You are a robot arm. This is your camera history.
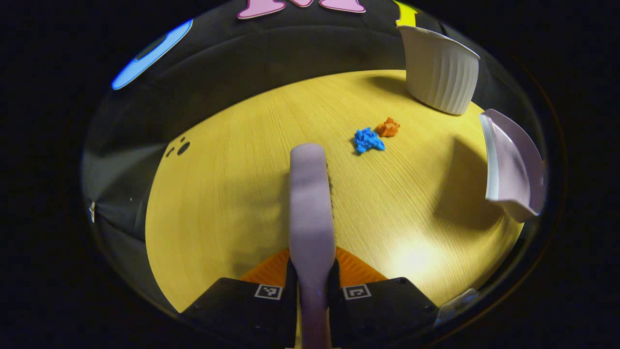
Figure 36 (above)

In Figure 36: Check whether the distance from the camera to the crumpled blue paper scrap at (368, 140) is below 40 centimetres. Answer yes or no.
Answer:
Yes.
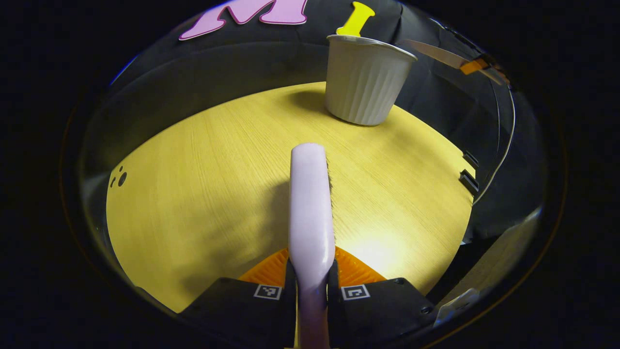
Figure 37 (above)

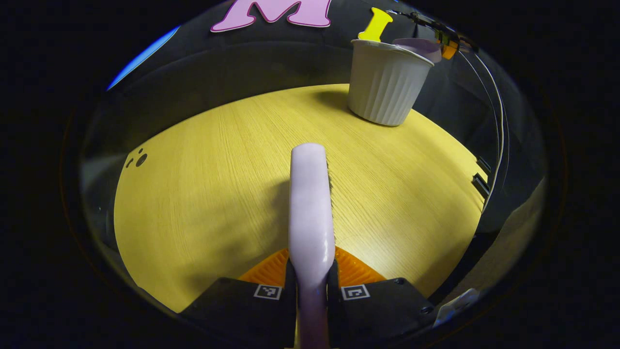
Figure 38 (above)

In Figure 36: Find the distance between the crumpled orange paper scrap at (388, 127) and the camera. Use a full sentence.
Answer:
In camera coordinates, the crumpled orange paper scrap at (388, 127) has a depth of 19 centimetres.
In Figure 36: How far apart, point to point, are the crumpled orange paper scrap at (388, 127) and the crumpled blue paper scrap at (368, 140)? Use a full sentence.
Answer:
The crumpled orange paper scrap at (388, 127) and the crumpled blue paper scrap at (368, 140) are 4 centimetres apart.
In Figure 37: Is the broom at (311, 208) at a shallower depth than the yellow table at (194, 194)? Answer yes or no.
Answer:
Yes.
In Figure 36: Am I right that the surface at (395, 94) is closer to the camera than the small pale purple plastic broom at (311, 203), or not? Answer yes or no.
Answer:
No.
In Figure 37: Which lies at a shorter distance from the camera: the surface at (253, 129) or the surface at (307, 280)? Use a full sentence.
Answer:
Comparing the surface at (253, 129) with the surface at (307, 280), the nearer to the camera is the surface at (307, 280).
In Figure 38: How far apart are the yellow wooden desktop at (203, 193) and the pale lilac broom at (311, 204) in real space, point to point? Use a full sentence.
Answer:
The distance from the yellow wooden desktop at (203, 193) to the pale lilac broom at (311, 204) is 16 centimetres.
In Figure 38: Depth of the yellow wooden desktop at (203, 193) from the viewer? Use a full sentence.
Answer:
In camera coordinates, the yellow wooden desktop at (203, 193) has a depth of 18 centimetres.
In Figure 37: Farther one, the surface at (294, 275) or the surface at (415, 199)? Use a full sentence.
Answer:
As for the surface at (294, 275) and the surface at (415, 199), the farther away is the surface at (415, 199).
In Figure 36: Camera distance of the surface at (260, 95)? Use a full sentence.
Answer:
Looking through the camera, the surface at (260, 95) is about 37 centimetres away.
